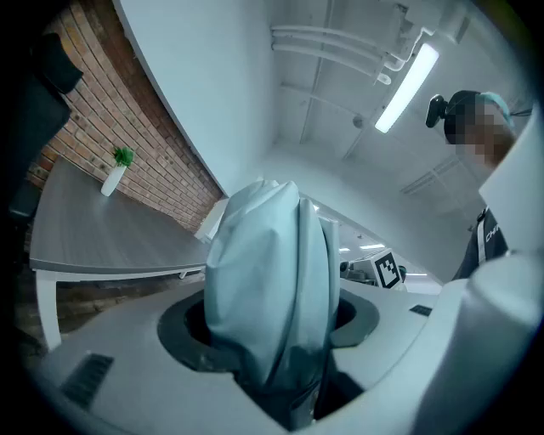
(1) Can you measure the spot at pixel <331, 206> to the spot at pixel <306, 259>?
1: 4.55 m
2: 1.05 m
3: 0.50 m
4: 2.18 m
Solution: 4
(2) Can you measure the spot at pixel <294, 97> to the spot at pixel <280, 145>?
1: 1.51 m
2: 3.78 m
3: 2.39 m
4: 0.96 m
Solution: 4
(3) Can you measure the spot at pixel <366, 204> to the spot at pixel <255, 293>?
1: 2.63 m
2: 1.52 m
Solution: 1
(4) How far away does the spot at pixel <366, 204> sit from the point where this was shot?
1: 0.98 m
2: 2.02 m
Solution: 2
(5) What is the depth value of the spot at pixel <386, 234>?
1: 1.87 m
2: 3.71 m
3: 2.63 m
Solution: 1
